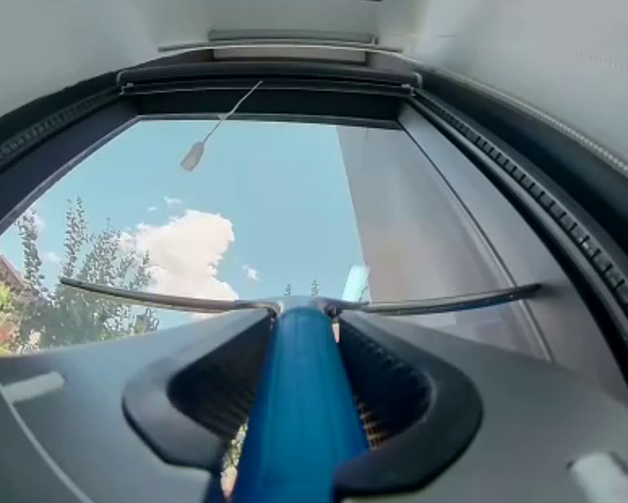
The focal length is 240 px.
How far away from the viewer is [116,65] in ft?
1.22

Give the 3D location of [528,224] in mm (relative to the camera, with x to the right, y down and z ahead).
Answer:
(198, -14, 187)

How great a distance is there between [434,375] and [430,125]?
406 millimetres

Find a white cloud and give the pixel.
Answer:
(180, 239)

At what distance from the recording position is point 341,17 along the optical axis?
76.3 cm

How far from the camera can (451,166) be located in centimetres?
30.4

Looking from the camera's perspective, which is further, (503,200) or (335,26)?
(335,26)

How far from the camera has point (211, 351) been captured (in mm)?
69

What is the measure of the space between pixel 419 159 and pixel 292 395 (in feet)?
1.45

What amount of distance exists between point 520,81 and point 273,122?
18.05 inches

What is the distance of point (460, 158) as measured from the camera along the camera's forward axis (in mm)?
283

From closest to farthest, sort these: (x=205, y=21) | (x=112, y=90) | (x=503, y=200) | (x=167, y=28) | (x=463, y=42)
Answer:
(x=503, y=200), (x=463, y=42), (x=112, y=90), (x=167, y=28), (x=205, y=21)

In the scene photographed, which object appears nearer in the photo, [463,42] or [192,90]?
[463,42]

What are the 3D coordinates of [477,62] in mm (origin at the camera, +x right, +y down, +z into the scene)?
(288, -302, 291)

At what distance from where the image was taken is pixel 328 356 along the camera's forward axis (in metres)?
0.09

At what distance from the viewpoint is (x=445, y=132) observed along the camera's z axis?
1.026 feet

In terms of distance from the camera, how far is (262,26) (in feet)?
2.56

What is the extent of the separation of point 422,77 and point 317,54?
743 millimetres
